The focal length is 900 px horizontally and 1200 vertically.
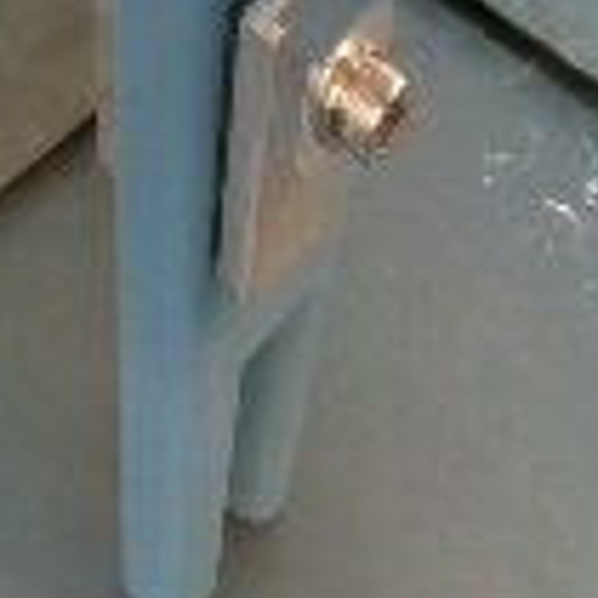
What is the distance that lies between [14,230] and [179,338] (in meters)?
0.15

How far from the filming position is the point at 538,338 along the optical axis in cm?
28.7

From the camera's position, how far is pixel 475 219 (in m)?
0.31

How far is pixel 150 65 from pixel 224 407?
0.07 meters

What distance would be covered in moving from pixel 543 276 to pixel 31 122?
6.65 inches

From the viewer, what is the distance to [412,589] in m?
0.24

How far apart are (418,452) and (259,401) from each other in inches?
2.63

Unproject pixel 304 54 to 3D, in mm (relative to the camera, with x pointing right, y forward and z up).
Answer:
(0, 110, 22)

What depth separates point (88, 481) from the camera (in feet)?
0.79

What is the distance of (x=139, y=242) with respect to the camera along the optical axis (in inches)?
5.75

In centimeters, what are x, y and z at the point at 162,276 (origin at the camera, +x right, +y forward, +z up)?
(-2.3, 14.6, 0.3)

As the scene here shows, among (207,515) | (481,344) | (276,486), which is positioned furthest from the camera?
(481,344)

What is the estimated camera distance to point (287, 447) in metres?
0.22

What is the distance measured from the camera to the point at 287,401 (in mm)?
213

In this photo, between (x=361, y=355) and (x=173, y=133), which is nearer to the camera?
(x=173, y=133)

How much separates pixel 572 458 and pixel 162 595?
0.12 m

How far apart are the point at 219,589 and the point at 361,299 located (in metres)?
0.09

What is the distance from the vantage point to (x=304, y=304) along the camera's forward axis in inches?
7.57

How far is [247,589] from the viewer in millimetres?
232

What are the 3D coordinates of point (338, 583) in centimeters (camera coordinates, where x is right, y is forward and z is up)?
(1.0, 23.6, -5.6)

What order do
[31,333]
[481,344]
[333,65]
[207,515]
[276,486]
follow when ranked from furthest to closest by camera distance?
[481,344], [31,333], [276,486], [207,515], [333,65]

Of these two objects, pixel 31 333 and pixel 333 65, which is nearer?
pixel 333 65

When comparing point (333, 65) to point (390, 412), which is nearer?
point (333, 65)
